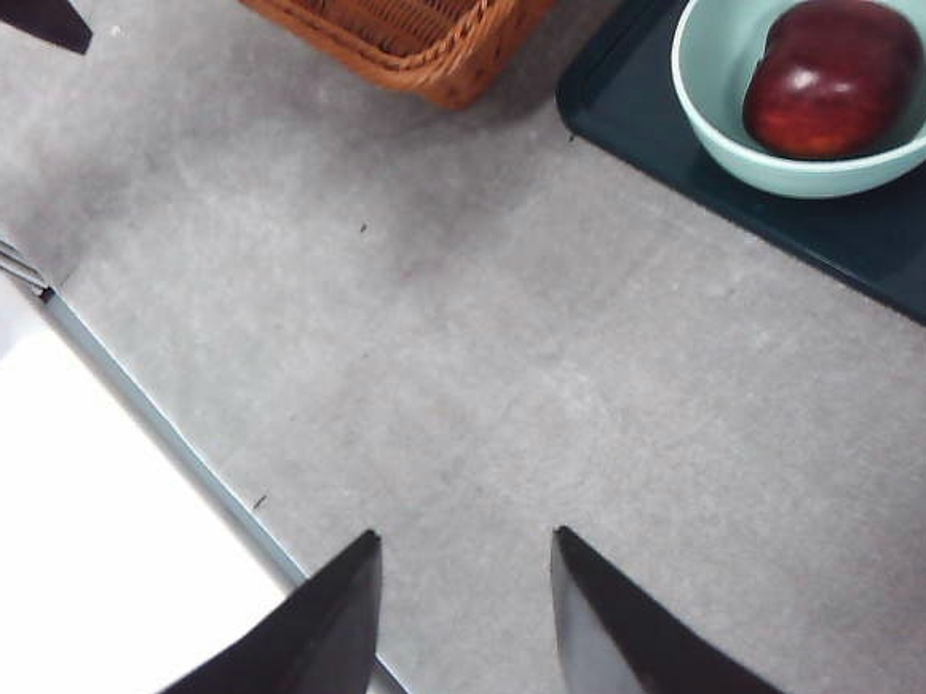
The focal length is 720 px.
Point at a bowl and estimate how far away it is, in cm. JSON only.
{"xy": [722, 112], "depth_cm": 32.6}
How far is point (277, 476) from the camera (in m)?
0.37
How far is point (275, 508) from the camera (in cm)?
36.2
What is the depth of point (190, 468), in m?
0.39
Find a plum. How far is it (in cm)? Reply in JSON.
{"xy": [832, 77], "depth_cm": 27.6}
